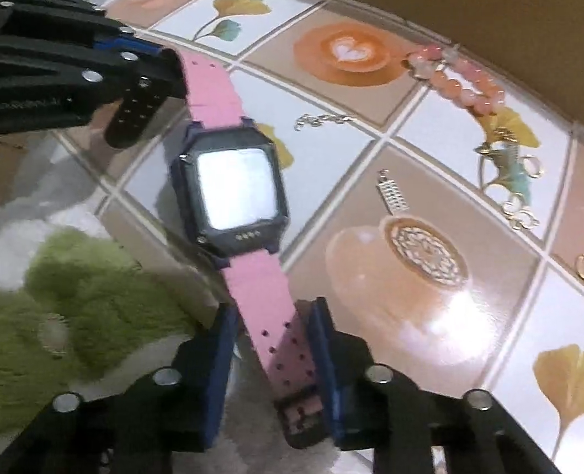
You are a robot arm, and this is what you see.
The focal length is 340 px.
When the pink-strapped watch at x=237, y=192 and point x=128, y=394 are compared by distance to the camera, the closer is point x=128, y=394.
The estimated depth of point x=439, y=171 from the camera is 147mm.
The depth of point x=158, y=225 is 151mm.
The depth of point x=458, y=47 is 182mm.
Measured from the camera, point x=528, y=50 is 148mm away.
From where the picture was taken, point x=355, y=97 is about 167mm away.
